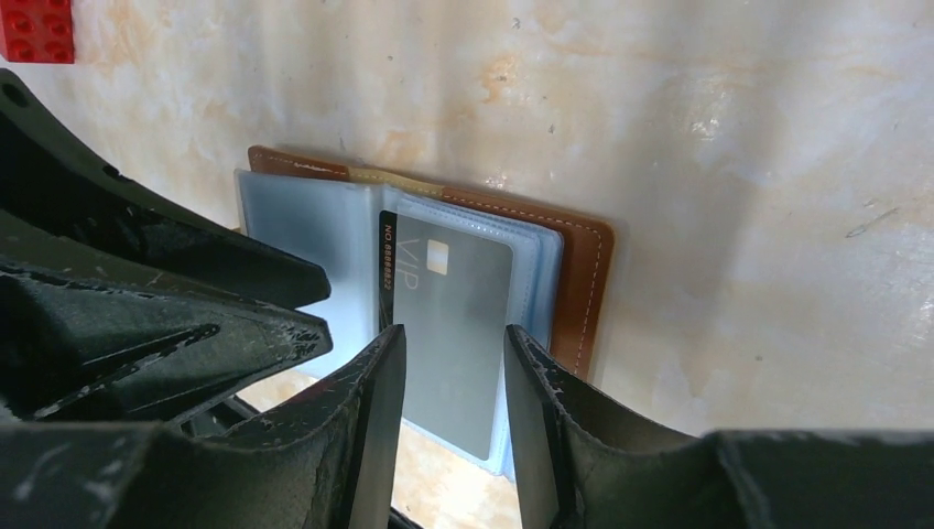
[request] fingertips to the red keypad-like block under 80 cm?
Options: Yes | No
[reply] Yes
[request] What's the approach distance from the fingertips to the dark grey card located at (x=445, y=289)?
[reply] 1.9 cm
